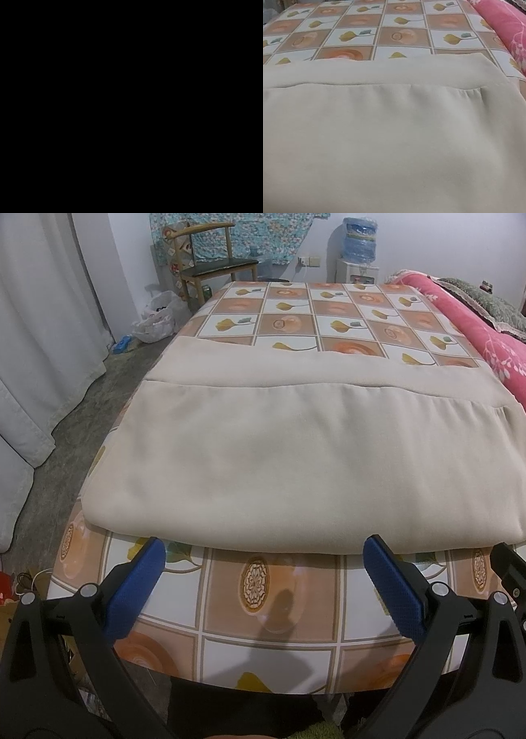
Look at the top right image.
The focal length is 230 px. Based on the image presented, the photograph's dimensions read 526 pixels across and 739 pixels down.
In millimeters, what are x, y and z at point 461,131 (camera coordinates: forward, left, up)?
(193, -59, -20)

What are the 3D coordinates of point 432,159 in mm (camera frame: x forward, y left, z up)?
(171, -30, -40)

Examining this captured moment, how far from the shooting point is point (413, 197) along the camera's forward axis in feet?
0.496

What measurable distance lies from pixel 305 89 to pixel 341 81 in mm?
39

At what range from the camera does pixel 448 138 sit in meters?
0.185

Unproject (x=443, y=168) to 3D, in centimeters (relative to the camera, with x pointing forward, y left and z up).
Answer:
(16.7, -3.8, -4.6)

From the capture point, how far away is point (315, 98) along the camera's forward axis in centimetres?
20.9

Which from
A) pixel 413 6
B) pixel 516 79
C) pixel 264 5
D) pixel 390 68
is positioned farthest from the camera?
pixel 264 5

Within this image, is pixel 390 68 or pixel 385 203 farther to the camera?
pixel 390 68

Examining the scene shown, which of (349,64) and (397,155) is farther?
(349,64)

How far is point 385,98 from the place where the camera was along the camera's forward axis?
21.4cm

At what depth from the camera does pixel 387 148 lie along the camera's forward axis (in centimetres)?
17.4

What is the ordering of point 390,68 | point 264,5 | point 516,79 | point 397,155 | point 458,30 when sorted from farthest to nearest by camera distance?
point 264,5
point 458,30
point 516,79
point 390,68
point 397,155

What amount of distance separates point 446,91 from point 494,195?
11.1cm

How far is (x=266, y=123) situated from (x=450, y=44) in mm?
333

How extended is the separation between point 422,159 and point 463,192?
0.040m

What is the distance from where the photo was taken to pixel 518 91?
22.9cm

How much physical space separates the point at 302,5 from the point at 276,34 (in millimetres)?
225

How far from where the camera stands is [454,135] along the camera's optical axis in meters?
0.189

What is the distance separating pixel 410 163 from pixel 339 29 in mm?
384

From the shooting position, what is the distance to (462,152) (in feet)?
0.584

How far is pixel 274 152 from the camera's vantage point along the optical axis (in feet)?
0.534

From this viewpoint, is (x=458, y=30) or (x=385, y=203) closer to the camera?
(x=385, y=203)
